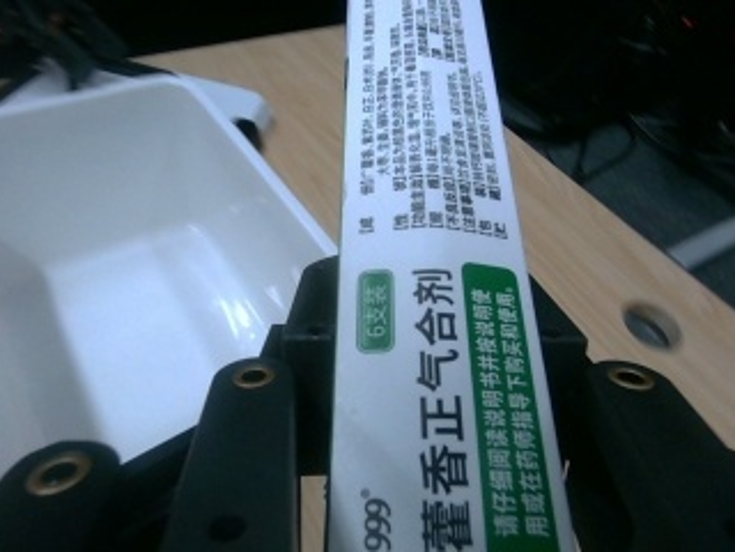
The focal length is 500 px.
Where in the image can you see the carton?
[428, 346]

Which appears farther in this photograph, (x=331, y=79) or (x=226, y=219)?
(x=331, y=79)

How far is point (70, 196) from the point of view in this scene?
33.2 centimetres

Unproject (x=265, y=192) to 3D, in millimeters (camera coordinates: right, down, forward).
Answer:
(-60, -49, 290)

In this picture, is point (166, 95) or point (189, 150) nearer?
point (166, 95)

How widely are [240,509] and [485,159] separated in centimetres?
6.7

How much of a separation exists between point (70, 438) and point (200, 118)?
0.213 m

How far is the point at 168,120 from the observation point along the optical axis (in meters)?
0.335

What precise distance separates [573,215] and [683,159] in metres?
1.558

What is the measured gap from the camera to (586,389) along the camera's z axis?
0.239ft

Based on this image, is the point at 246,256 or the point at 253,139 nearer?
the point at 246,256

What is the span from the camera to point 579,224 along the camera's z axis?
19.22 inches

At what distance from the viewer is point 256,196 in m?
0.304

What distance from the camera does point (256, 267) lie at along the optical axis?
0.357 m

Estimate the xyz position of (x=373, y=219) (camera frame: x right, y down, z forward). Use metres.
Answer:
(0.001, -0.009, 0.082)

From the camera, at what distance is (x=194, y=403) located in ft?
1.044

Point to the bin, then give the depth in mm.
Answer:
(49,286), 353 mm

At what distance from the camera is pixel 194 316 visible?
358mm

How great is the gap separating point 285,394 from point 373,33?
0.079m
